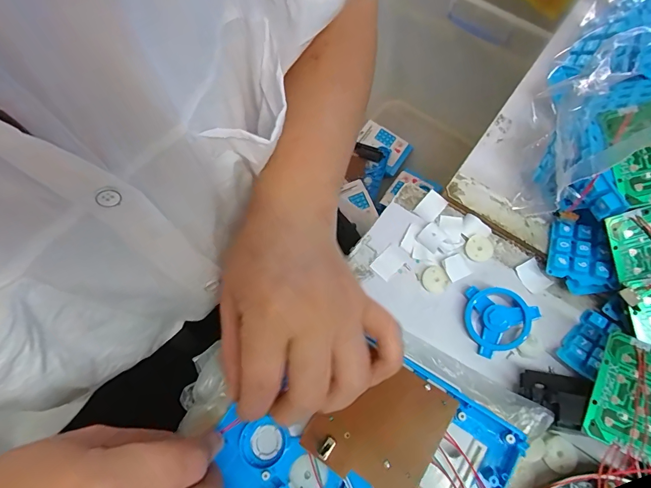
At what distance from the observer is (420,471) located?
0.218 m

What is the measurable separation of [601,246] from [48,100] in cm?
36.1

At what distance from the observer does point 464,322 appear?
29.8 cm

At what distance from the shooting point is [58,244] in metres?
0.192

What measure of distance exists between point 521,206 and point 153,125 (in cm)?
28.5

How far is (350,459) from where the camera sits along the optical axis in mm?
228

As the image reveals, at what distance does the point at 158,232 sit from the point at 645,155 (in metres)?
0.328

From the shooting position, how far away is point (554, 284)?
302 mm

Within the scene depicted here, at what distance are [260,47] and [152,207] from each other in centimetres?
12.7

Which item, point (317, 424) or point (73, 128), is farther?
point (317, 424)

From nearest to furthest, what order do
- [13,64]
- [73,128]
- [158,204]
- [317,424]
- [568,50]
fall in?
1. [13,64]
2. [73,128]
3. [158,204]
4. [317,424]
5. [568,50]

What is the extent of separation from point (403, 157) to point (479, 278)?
0.864m

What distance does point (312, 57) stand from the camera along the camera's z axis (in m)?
0.283

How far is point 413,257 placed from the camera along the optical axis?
0.319 m

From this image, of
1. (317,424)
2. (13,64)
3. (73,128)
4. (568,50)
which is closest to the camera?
(13,64)

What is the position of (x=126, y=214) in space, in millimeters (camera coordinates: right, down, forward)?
(-104, -16, 208)

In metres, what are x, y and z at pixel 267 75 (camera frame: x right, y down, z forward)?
(-0.038, -0.113, 0.257)

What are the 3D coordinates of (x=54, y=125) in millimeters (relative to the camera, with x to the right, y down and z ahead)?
(-123, -54, 183)

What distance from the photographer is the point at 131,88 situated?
0.608ft

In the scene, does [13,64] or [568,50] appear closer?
[13,64]

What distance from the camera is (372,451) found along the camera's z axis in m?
0.228

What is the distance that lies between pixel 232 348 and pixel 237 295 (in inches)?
1.42
